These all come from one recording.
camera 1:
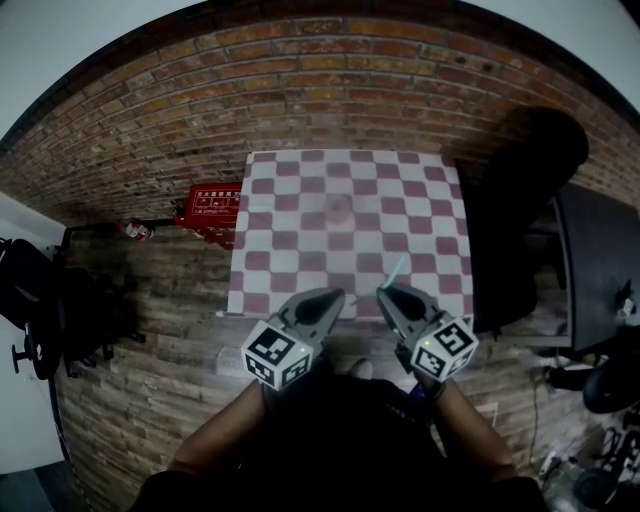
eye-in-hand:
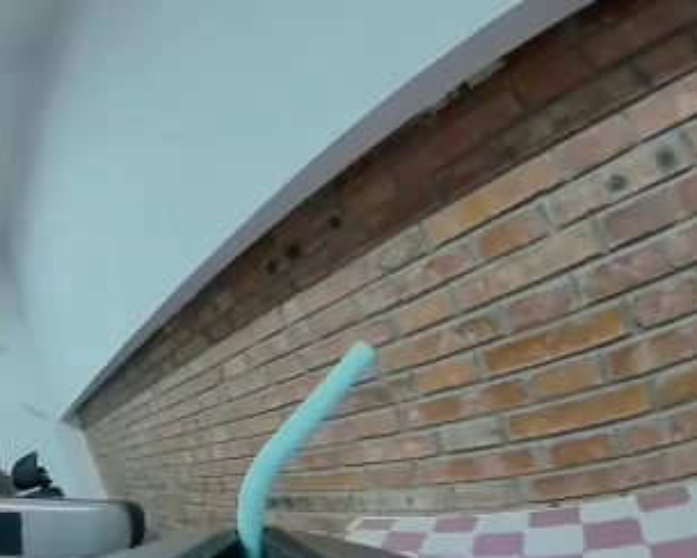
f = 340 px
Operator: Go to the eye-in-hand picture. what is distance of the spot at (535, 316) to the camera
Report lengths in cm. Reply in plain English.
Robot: It's roughly 53.7cm from the lens.
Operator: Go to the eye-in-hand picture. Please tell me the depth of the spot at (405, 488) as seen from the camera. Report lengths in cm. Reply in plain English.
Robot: Estimated at 64.5cm.
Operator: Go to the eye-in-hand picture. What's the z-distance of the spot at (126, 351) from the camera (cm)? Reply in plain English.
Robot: Estimated at 107.8cm.
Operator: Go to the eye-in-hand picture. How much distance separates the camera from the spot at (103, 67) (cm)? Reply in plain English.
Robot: I'd estimate 93.3cm.
